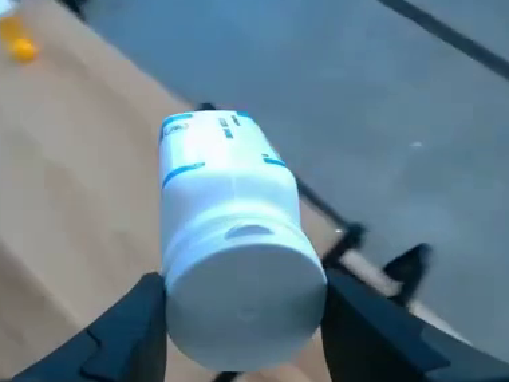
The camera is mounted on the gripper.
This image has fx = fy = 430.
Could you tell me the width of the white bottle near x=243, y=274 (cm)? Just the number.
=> 3.4
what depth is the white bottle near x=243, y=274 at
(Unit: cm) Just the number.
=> 9.4
